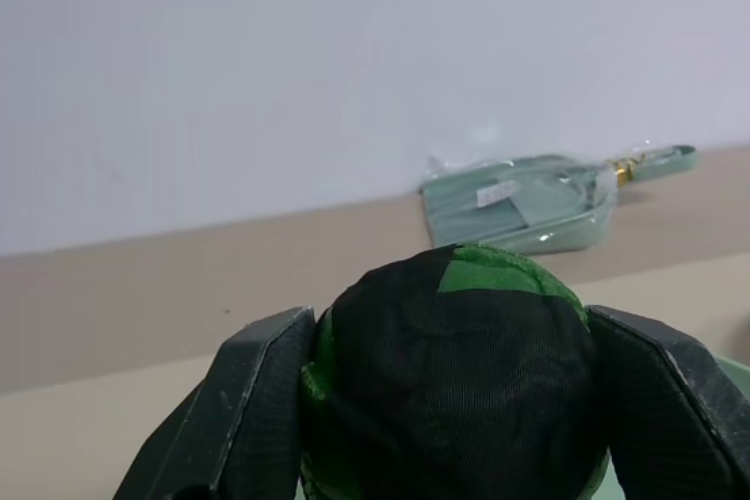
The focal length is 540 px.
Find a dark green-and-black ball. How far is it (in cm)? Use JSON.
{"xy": [452, 438], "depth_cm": 7.4}
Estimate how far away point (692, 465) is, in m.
0.065
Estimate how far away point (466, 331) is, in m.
0.083
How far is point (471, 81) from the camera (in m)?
0.447
